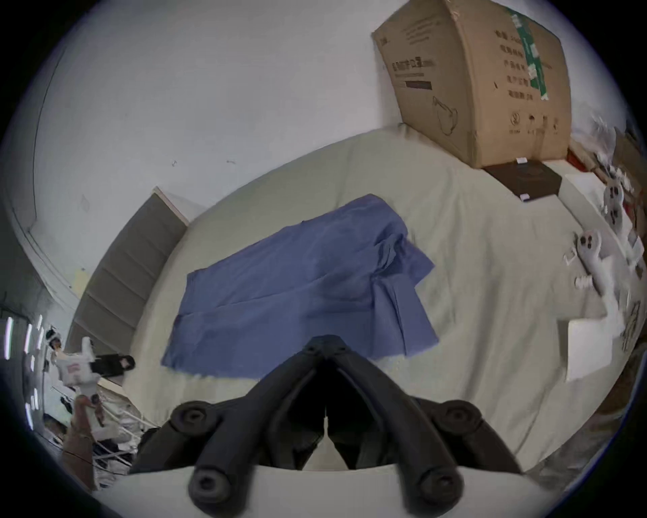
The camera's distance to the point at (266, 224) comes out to 0.560 m.
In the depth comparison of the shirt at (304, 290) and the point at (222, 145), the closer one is the shirt at (304, 290).
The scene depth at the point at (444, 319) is 0.215 m.
